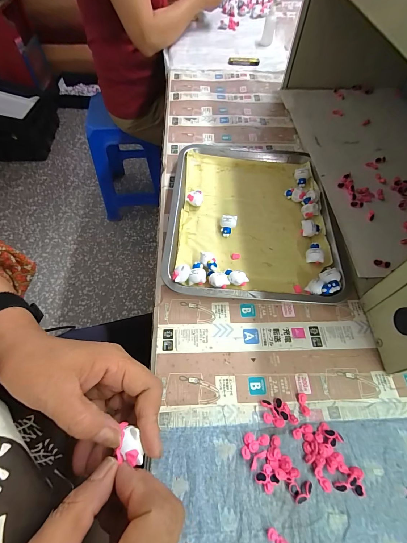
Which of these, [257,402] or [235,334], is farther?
[235,334]

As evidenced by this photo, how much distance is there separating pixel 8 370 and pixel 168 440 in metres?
0.173

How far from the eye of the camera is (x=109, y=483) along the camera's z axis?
17.7 centimetres

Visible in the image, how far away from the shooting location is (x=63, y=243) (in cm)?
131.8

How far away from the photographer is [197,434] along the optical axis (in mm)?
284

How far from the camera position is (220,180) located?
495 millimetres

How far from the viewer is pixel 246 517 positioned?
0.822ft

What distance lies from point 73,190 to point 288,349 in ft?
5.121

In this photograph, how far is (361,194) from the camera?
18.43 inches

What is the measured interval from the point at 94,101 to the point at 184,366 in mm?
1144

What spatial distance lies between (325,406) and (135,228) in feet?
4.104

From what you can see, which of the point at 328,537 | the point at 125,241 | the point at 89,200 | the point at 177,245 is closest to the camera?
the point at 328,537

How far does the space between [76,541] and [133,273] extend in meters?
1.121

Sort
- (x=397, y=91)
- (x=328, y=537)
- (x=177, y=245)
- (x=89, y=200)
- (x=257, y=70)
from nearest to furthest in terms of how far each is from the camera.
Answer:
(x=328, y=537) → (x=177, y=245) → (x=397, y=91) → (x=257, y=70) → (x=89, y=200)

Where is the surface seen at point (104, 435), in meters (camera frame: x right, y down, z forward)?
(-0.072, 0.120, 0.191)

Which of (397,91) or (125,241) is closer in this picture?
(397,91)

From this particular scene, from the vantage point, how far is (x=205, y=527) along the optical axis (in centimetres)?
24.5

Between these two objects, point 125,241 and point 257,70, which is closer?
point 257,70

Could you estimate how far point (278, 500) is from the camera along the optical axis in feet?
0.844

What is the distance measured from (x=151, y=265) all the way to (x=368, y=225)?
970 mm

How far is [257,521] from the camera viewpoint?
249 mm

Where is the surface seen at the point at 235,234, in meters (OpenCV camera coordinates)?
(0.051, -0.058, 0.429)

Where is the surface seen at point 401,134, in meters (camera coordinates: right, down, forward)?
(0.413, -0.284, 0.566)
